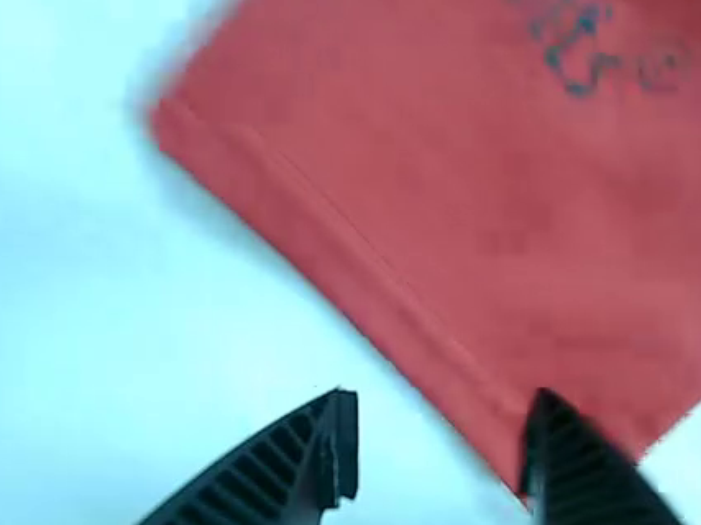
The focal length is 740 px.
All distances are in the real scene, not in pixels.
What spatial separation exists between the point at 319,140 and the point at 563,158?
0.187ft

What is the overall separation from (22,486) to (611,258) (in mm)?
175

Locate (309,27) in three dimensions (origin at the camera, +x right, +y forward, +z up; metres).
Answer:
(-0.009, 0.165, 0.051)

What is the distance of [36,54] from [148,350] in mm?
75

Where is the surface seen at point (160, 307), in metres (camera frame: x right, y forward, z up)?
(-0.049, 0.193, -0.012)

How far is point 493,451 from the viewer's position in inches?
7.69

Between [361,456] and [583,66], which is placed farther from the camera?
[361,456]

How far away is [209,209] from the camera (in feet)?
0.598

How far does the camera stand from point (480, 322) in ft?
0.609

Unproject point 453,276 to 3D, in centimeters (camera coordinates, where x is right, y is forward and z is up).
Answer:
(2.6, 18.3, -0.3)

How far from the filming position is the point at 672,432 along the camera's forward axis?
0.195 m

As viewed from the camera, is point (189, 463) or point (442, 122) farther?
point (189, 463)

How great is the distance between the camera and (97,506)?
216 mm

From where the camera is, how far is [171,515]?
0.099 metres

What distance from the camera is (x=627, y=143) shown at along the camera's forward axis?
6.69 inches

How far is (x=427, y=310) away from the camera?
0.185 m

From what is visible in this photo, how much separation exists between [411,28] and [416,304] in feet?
0.212

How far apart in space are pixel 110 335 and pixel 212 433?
3.8 centimetres

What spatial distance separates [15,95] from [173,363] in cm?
7.4

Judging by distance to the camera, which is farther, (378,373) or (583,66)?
(378,373)

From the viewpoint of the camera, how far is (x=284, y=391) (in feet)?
0.652
